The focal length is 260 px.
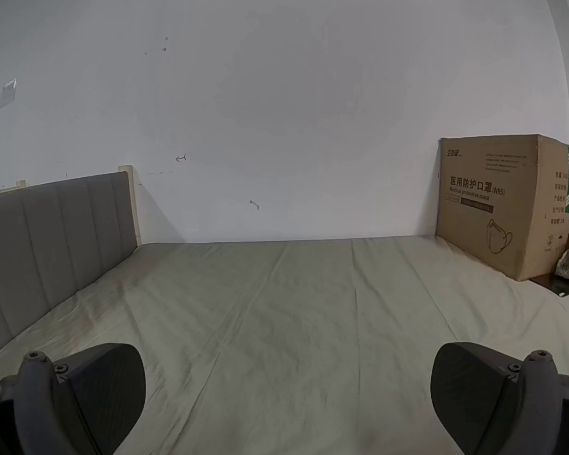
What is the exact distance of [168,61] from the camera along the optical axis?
974 mm

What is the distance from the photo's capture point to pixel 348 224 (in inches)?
47.43

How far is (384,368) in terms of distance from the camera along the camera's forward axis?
0.413 m

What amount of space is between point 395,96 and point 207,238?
1115 millimetres

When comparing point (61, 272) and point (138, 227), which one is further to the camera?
point (138, 227)

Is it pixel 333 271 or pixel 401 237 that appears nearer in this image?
pixel 333 271

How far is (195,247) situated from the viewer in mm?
1103

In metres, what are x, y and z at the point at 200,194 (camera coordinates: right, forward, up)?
(-0.382, 1.146, 0.150)

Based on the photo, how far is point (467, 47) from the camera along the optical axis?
3.127 ft

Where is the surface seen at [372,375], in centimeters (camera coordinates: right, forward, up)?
(15.5, 39.9, -26.3)

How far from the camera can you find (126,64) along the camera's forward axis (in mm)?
955

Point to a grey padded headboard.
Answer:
(14, 244)

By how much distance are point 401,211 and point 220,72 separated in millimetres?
1072

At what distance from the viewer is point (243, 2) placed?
0.908 m

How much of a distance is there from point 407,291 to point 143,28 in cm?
157.3

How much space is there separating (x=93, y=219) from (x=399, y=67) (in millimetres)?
1458

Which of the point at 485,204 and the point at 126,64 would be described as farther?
the point at 126,64

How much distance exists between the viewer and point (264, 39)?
3.182 feet
